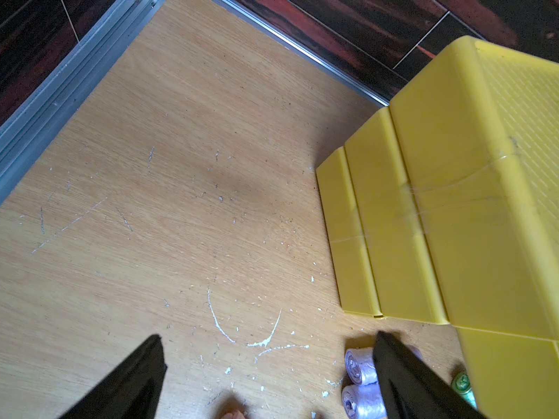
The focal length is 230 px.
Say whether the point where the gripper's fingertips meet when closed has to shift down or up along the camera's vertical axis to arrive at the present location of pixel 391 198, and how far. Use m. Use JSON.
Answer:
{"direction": "up", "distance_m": 0.061}

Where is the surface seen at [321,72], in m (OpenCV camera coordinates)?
(0.080, -0.252, 0.469)

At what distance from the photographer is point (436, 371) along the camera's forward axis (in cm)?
37.0

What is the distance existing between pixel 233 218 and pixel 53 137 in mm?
236

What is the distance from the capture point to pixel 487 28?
385 mm

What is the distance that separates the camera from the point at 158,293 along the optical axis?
26.1cm

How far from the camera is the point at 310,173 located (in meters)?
0.387

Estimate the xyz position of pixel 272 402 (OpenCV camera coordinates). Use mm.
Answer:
(-9, 213, 274)

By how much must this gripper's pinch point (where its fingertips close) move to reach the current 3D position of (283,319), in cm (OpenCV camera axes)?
(1.0, 8.3, 21.1)

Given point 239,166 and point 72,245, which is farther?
point 239,166

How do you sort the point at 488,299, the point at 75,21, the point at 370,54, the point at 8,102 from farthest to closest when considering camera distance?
1. the point at 370,54
2. the point at 75,21
3. the point at 8,102
4. the point at 488,299

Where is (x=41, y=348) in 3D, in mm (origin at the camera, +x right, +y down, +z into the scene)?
(-231, 126, 212)

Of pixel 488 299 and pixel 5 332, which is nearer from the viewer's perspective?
pixel 488 299

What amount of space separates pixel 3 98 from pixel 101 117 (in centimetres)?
10.3

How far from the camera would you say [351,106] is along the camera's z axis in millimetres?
473

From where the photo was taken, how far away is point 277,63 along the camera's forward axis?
0.432m

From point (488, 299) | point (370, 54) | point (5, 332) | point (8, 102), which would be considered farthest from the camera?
point (370, 54)

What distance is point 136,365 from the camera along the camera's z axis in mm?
79

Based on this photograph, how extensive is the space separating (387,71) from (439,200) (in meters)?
0.386

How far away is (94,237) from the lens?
9.97 inches

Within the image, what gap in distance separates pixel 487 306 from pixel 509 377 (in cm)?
4.7

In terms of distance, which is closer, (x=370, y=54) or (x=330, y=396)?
(x=330, y=396)

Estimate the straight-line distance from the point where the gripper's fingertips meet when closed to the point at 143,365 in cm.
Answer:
4.5

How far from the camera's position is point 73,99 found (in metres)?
0.295

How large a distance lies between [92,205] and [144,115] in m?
0.133

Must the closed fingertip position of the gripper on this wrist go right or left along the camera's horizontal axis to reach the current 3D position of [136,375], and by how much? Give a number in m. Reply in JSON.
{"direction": "left", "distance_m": 0.043}

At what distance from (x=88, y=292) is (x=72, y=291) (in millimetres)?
14
